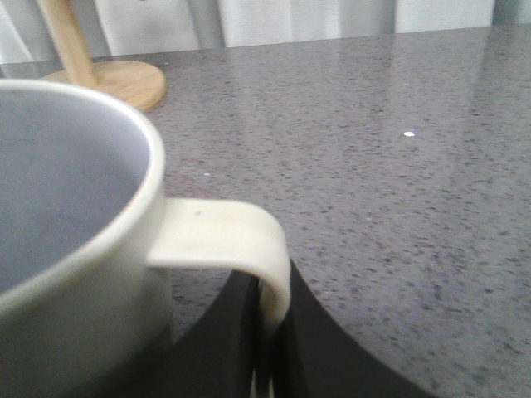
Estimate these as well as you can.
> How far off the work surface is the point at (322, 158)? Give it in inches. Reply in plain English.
Its height is 0.0 inches.
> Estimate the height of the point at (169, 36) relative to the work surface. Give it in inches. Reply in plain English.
Its height is 0.6 inches.
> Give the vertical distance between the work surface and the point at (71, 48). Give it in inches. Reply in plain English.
Its height is 1.8 inches.
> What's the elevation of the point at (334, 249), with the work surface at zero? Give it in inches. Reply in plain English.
It's 0.0 inches up.
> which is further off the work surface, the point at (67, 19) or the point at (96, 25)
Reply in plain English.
It's the point at (67, 19).
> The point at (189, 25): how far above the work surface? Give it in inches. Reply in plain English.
Its height is 1.0 inches.
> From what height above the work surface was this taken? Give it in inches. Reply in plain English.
It's 5.5 inches up.
